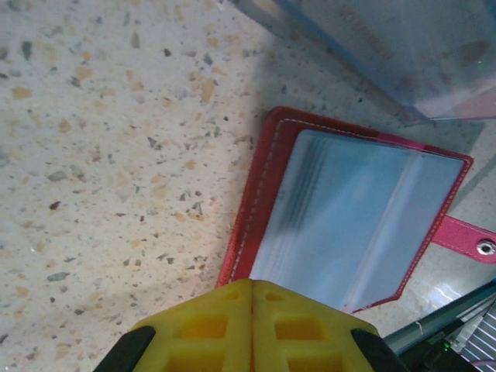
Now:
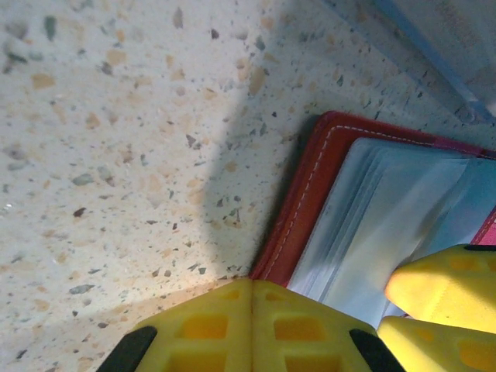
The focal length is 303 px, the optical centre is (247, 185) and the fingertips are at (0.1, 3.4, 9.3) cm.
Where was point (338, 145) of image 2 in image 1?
[287, 136]
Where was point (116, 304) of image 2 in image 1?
[91, 292]
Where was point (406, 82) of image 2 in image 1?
[345, 89]
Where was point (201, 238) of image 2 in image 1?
[167, 229]
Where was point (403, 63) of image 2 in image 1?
[339, 73]
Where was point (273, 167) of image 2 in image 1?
[230, 165]
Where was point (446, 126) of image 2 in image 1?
[390, 127]
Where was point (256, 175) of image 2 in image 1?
[214, 172]
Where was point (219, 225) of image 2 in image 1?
[183, 217]
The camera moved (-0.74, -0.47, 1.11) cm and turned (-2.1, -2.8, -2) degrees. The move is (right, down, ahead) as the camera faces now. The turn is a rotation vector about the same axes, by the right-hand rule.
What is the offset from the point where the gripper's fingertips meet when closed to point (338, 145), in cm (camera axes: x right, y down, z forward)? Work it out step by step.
Match in image 1: (287, 136)
Lens distortion: small
Corrected for the turn = (287, 136) rotated by (2.1, 2.8, 2) degrees = (304, 126)
Parallax in x = 304 - 338 = -34 px
Pixels from centre = 304 - 247 = 57 px
Depth = (focal length * move right - pixels from centre * move ahead) / parallax = (303 * (-0.74) - 57 * 1.11) / (-34) = (-224.22 - 63.27) / (-34) = -287.49 / (-34) = 8.5 cm
Right of the camera = (x - centre x) * depth / focal length = (338 - 247) * 8.5 / 303 = 2.6 cm
Down from the camera = (y - centre y) * depth / focal length = (145 - 185) * 8.5 / 303 = -1.1 cm
Offset = (right, down, depth) - fingertips = (2.6, -1.1, 8.5) - (0.1, 3.4, 9.3) = (2.5, -4.5, -0.8) cm
Between the fingers? no
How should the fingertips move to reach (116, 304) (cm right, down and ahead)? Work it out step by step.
Match in image 1: (91, 292)
Lens distortion: small
Corrected for the turn = (91, 292) rotated by (2.1, 2.8, 2) degrees = (108, 272)
Parallax in y = 272 - 304 = -32 px
Pixels from centre = 272 - 185 = 87 px
Depth = (focal length * move down - pixels from centre * move ahead) / parallax = (303 * (-0.47) - 87 * 1.11) / (-32) = (-142.41 - 96.57) / (-32) = -238.98 / (-32) = 7.5 cm
Right of the camera = (x - centre x) * depth / focal length = (116 - 247) * 7.5 / 303 = -3.2 cm
Down from the camera = (y - centre y) * depth / focal length = (304 - 185) * 7.5 / 303 = 2.9 cm
Offset = (right, down, depth) - fingertips = (-3.2, 2.9, 7.5) - (0.1, 3.4, 9.3) = (-3.3, -0.5, -1.8) cm
Between the fingers? maybe
